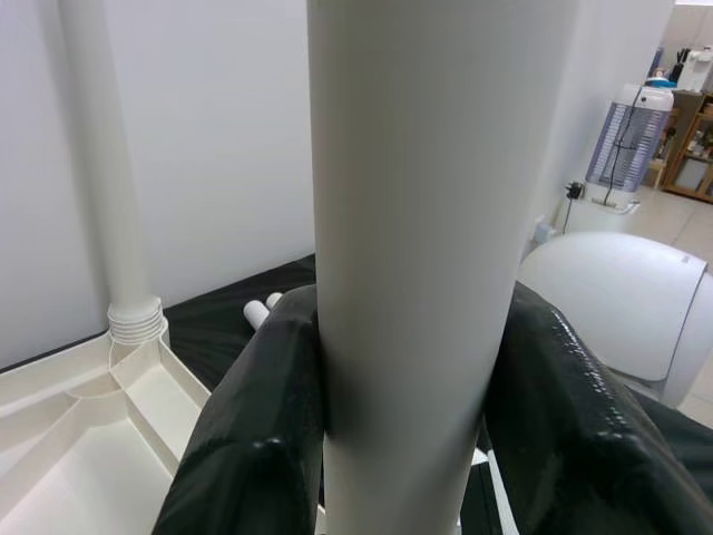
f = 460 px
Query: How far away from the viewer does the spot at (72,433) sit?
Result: approx. 37.9 centimeters
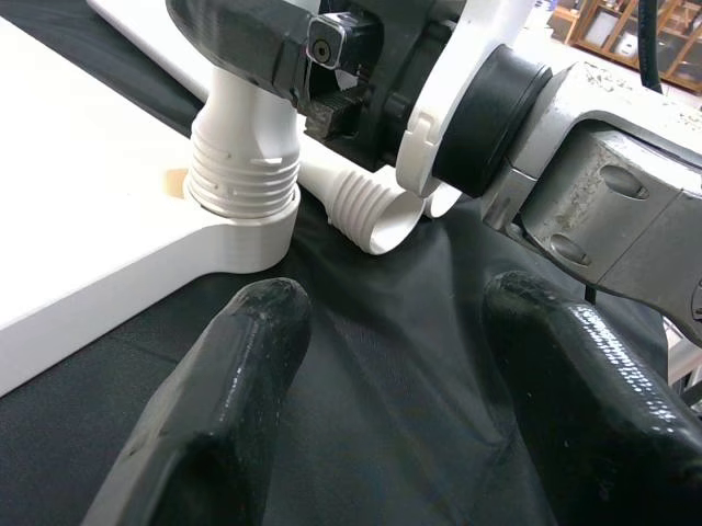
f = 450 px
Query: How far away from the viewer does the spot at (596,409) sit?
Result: approx. 6.0 centimeters
